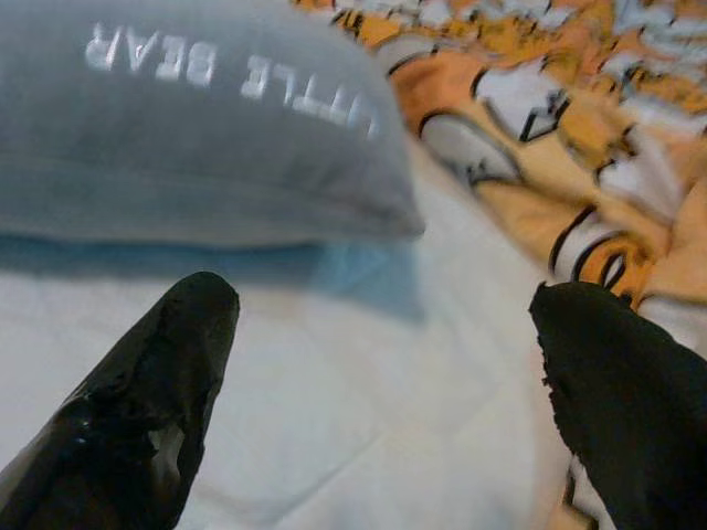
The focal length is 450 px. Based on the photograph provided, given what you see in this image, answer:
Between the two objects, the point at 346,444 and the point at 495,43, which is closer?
the point at 346,444

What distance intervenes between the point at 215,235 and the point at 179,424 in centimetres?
21.0

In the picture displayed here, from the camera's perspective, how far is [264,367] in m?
0.272

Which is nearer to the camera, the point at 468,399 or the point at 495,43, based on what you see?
the point at 468,399

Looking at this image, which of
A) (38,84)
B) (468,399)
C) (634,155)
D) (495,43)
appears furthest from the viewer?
(495,43)

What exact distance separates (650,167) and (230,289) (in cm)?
38.8

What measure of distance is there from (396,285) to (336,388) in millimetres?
91

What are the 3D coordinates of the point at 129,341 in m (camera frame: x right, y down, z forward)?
(-0.035, 0.013, 0.071)

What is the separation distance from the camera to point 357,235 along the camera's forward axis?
250 millimetres

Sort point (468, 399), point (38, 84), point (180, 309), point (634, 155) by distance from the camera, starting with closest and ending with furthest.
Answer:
point (180, 309) < point (38, 84) < point (468, 399) < point (634, 155)

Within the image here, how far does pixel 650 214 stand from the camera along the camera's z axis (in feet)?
1.069

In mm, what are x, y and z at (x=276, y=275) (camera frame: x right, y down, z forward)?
(-54, 10, 317)

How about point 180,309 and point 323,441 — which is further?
point 323,441

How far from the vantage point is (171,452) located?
0.065 metres

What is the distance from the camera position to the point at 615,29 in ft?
2.336

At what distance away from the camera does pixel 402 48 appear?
0.472m

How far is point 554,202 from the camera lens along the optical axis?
13.97 inches

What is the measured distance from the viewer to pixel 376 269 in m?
0.330

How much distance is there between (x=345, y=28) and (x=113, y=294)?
0.392 metres

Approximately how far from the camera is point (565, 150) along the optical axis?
362 mm

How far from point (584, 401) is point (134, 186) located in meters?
0.227

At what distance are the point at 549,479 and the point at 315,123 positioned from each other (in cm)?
23.1

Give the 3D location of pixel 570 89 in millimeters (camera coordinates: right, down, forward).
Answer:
(203, -160, 414)
